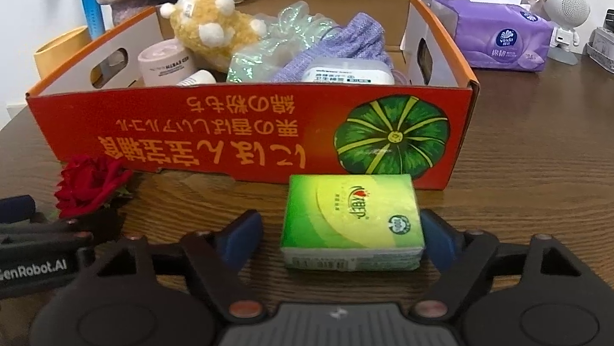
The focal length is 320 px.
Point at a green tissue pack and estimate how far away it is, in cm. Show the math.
Pixel: (347, 223)
Edges: (283, 223), (419, 222)
Size in the image = √((419 - 283)² + (223 - 222)²) = 136 px
True size ≈ 5.7 cm
Distance = focal length · true size / size in the image = 320 · 5.7 / 136 = 13.4 cm
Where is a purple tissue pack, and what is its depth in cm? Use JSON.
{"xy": [493, 35], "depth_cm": 30.5}
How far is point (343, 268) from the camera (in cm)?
12.9
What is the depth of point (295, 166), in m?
0.177
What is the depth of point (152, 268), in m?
0.067
